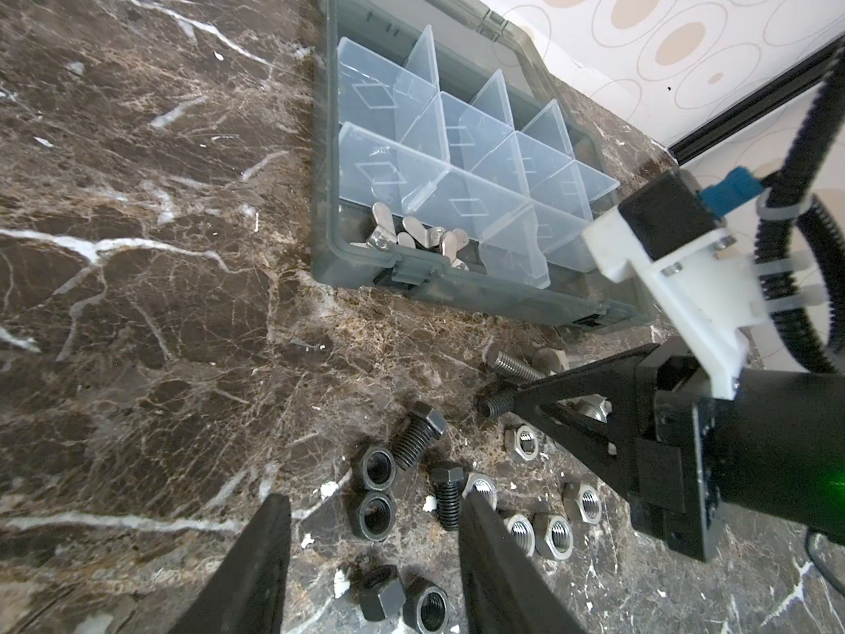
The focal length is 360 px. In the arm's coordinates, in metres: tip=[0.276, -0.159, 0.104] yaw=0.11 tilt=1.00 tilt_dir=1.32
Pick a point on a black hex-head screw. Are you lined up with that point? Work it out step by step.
Black hex-head screw: pixel (428, 425)
Where the gripper would land, going straight down: (275, 503)
Gap right in the image: about 0.078 m
Gap up in the image: about 0.036 m
Image right, in the arm's axes = (cos(yaw), sin(yaw)) = (cos(0.11), sin(0.11)) = (0.994, 0.110)
Image up, in the arm's axes = (-sin(yaw), cos(yaw)) = (-0.110, 0.994)
Move = gap right * image right + gap up * image up = 0.078 * (0.994, 0.110) + 0.036 * (-0.110, 0.994) = (0.074, 0.044) m
Target = tip + move = (0.276, -0.159) + (0.074, 0.044) = (0.350, -0.115) m
Length of the move = sqrt(0.074^2 + 0.044^2) = 0.086 m
Lined up (within 0.02 m)? 0.086 >= 0.02, so no
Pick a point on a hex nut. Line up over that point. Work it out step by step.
Hex nut: pixel (382, 592)
Where the gripper would land, going straight down: (275, 503)
Gap right in the image: about 0.047 m
Gap up in the image: about -0.033 m
Image right, in the arm's axes = (cos(yaw), sin(yaw)) = (cos(0.11), sin(0.11)) = (0.994, 0.110)
Image up, in the arm's axes = (-sin(yaw), cos(yaw)) = (-0.110, 0.994)
Move = gap right * image right + gap up * image up = 0.047 * (0.994, 0.110) + (-0.033) * (-0.110, 0.994) = (0.050, -0.028) m
Target = tip + move = (0.276, -0.159) + (0.050, -0.028) = (0.326, -0.187) m
Length of the move = sqrt(0.050^2 + (-0.028)^2) = 0.057 m
Already lined up (within 0.02 m)? 0.057 >= 0.02, so no
